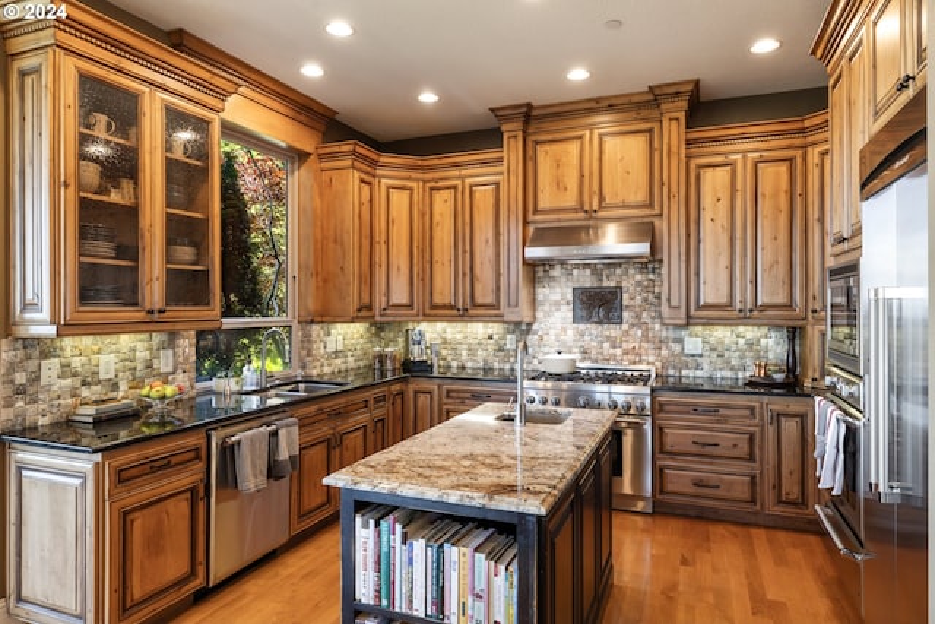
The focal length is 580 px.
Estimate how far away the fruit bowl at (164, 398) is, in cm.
293.4
